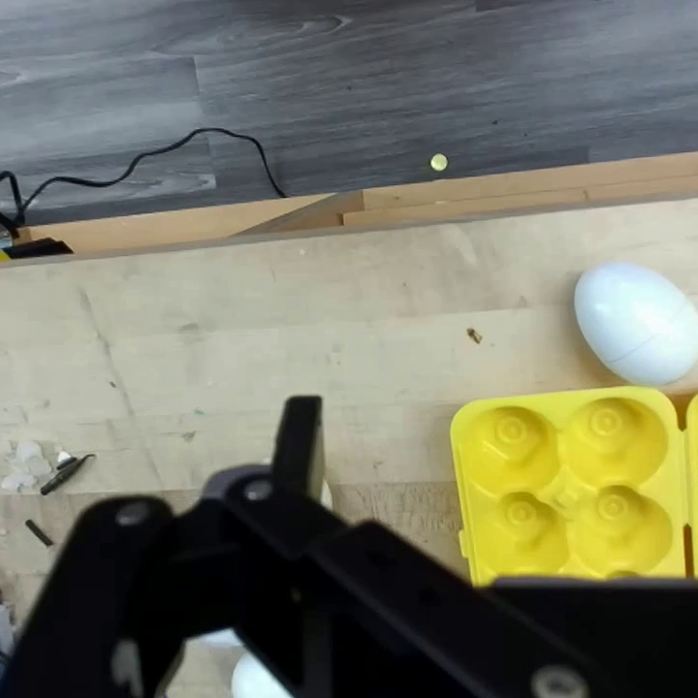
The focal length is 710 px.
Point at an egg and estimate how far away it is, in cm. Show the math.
Location: (639, 321)
Opposite edges: (586, 271), (687, 372)
Size in the image = √((687 - 586)² + (372 - 271)²) = 143 px
True size ≈ 6.1 cm
Distance from the camera = focal length × true size / size in the image = 710 × 6.1 / 143 = 30.3 cm
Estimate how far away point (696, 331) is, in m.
0.301
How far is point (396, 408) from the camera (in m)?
0.373
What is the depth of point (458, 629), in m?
0.078
